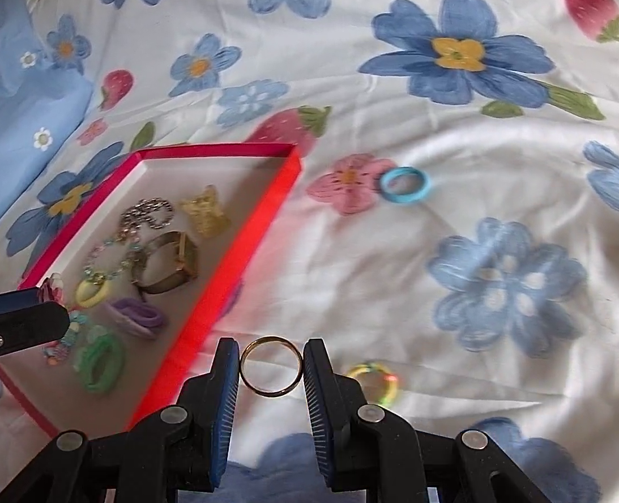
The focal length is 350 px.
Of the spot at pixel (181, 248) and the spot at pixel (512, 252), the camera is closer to the spot at pixel (512, 252).
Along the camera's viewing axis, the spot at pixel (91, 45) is 56.8cm out.
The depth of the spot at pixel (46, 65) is 61.1cm.
